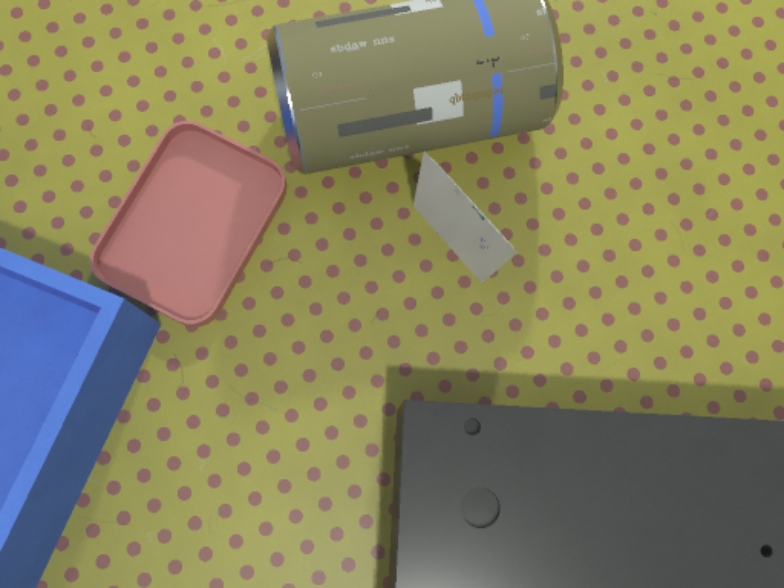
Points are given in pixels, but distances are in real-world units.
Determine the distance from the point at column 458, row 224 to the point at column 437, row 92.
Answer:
About 6 centimeters
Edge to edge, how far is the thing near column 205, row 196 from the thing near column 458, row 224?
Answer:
About 6 centimeters
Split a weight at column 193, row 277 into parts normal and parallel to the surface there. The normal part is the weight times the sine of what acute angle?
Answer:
About 90 deg
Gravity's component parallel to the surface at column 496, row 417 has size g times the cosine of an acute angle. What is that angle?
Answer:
About 90 deg
